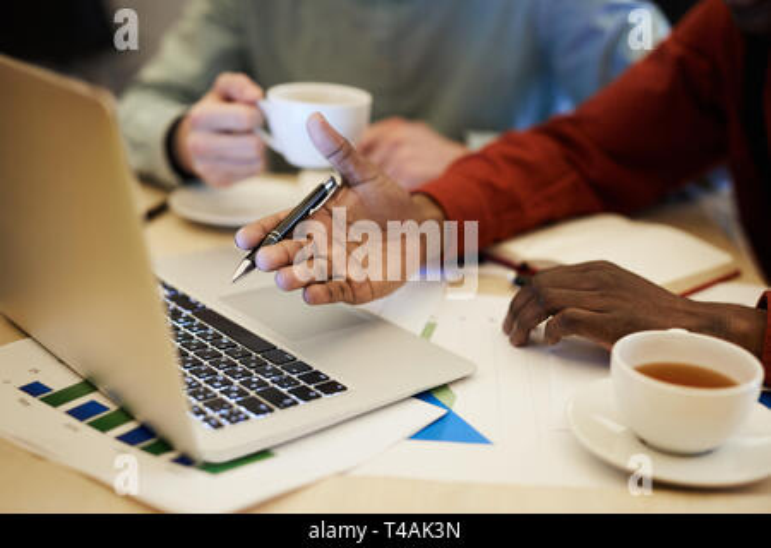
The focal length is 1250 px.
distance from camera to the pen seen at (290, 223) ... 97 centimetres
the cup of tea seen at (684, 387) width estimate ... 10 centimetres
closer to viewer the beige notebook seen at (622, 249) vs the cup of tea seen at (684, 387) ... the cup of tea
the pen seen at (290, 223) est. width ... 1 centimetre
